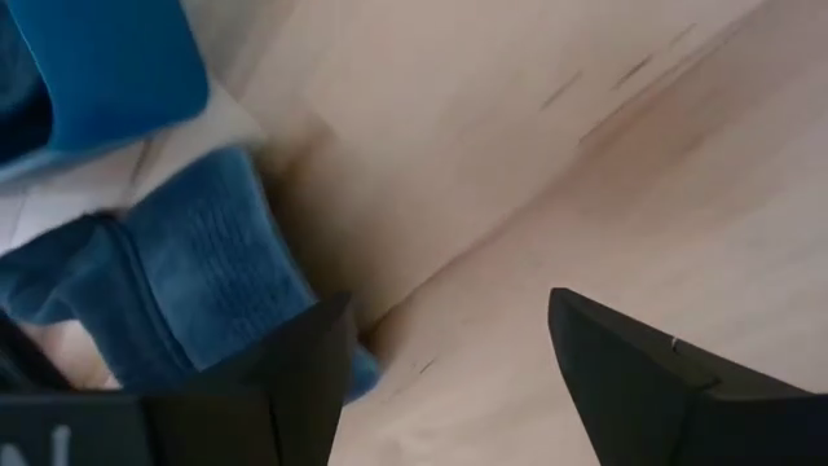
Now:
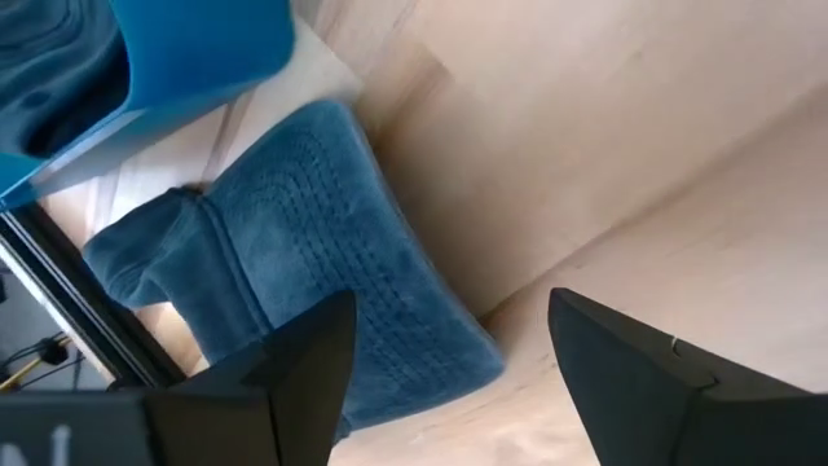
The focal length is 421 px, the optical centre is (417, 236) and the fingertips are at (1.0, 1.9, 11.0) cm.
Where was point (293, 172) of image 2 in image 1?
[200, 208]
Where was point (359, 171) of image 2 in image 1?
[253, 212]
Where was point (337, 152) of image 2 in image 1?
[237, 192]
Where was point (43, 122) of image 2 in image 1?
out of view
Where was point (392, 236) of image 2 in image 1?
[276, 263]
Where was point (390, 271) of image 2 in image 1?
[275, 291]
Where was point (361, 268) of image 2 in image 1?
[253, 288]
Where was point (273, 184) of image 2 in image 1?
[183, 216]
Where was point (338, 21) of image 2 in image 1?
[246, 83]
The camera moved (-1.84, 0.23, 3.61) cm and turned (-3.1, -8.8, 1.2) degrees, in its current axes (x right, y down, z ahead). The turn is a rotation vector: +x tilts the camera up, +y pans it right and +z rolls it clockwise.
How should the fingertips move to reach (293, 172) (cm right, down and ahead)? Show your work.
Match in image 1: (200, 208)
Lens distortion: small
Corrected for the turn = (200, 208) rotated by (3.1, 8.8, -1.2) degrees = (275, 191)
Shift in y = 191 − 172 = 19 px
Pixels from centre = 191 − 236 = -45 px
Depth = (focal length × move down − pixels from centre × move ahead) / shift = (421 × 0.23 − (-45) × 3.61) / 19 = (96.83 − (-162.45)) / 19 = 259.28 / 19 = 13.6 cm
Right of the camera = (x − centre x) × depth / focal length = (293 − 417) × 13.6 / 421 = -4.0 cm
Down from the camera = (y − centre y) × depth / focal length = (172 − 236) × 13.6 / 421 = -2.1 cm
From the fingertips = (right, down, depth) − fingertips = (-4.0, -2.1, 13.6) − (1.0, 1.9, 11.0) = (-5.0, -4.0, 2.6) cm
Is that point where the fingertips would close? no
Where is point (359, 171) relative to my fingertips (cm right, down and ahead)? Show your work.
Match in image 1: (253, 212)
Lens distortion: small
Corrected for the turn = (253, 212) rotated by (3.1, 8.8, -1.2) degrees = (323, 193)
Shift in x = 323 − 359 = -36 px
Pixels from centre = 323 − 417 = -94 px
Depth = (focal length × move right − pixels from centre × move ahead) / shift = (421 × (-1.84) − (-94) × 3.61) / (-36) = (-774.64 − (-339.34)) / (-36) = -435.3 / (-36) = 12.1 cm
Right of the camera = (x − centre x) × depth / focal length = (359 − 417) × 12.1 / 421 = -1.7 cm
Down from the camera = (y − centre y) × depth / focal length = (171 − 236) × 12.1 / 421 = -1.9 cm
From the fingertips = (right, down, depth) − fingertips = (-1.7, -1.9, 12.1) − (1.0, 1.9, 11.0) = (-2.7, -3.8, 1.1) cm
Is that point where the fingertips would close? no
